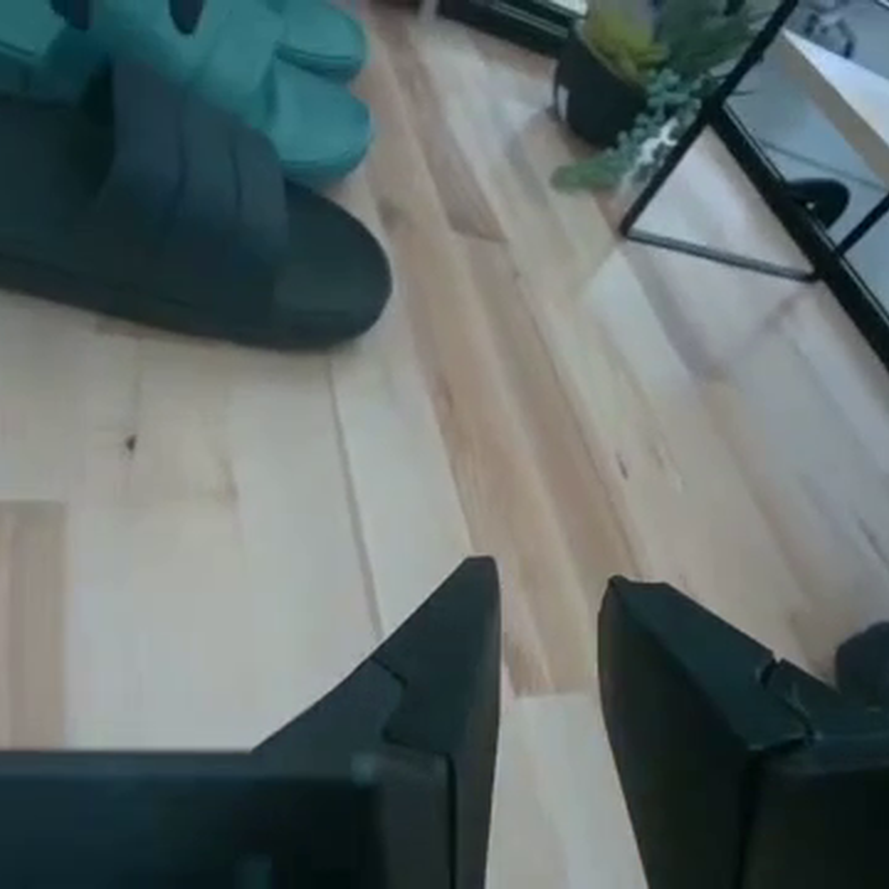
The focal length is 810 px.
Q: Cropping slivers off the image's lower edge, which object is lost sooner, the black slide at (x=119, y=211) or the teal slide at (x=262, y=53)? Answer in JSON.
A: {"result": "the black slide"}
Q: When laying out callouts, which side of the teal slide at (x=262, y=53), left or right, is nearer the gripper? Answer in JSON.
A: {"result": "right"}
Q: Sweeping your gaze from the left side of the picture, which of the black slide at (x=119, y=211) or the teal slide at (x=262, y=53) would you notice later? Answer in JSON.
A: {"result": "the teal slide"}
